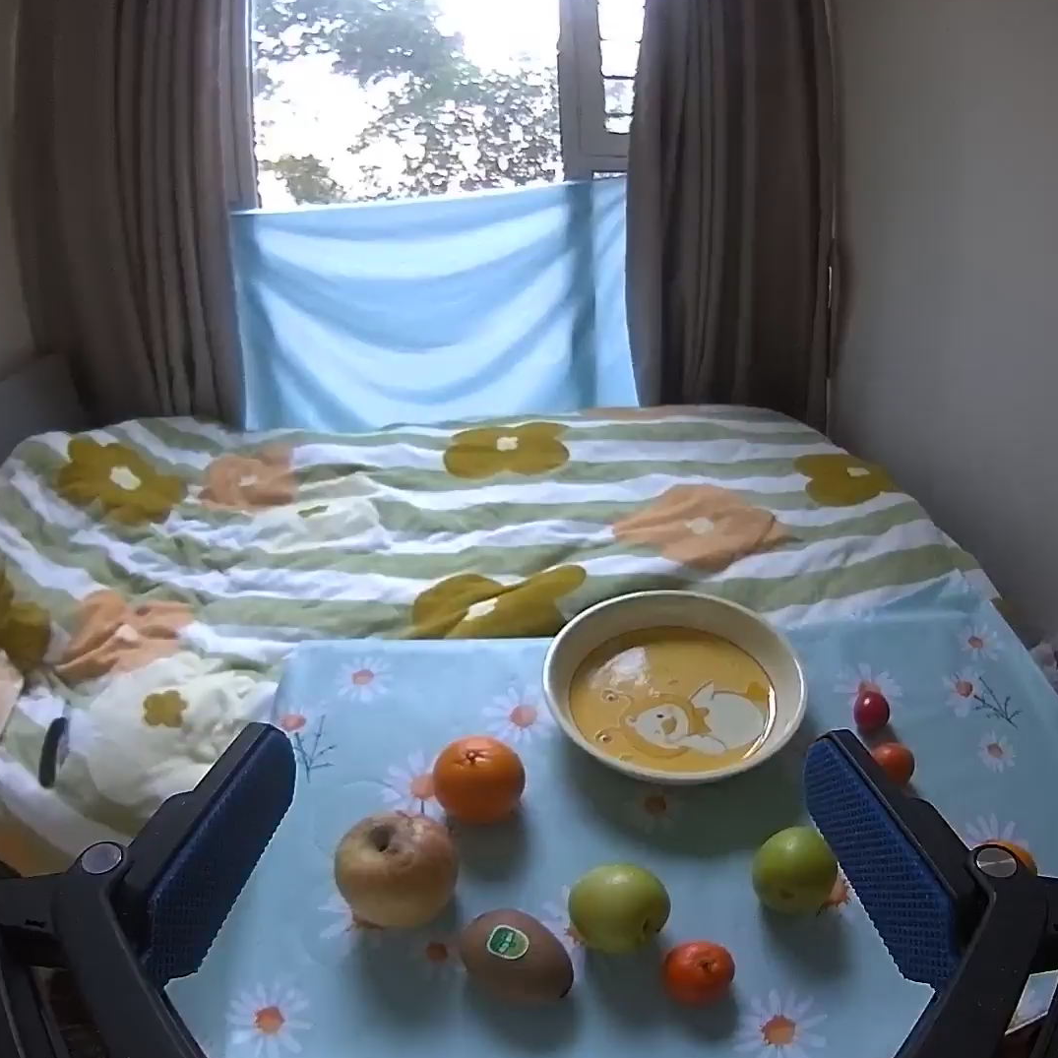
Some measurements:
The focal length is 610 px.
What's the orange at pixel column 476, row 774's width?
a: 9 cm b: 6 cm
b: 6 cm
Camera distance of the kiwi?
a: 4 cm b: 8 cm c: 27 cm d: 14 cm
c: 27 cm
